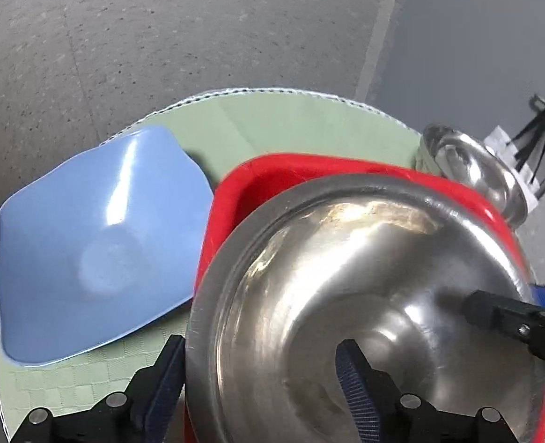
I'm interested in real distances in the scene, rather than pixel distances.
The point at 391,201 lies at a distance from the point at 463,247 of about 0.06 meters.
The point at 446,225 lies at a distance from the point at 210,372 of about 0.16 meters.
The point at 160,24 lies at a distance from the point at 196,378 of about 0.69 meters.
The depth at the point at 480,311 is 0.15 meters.
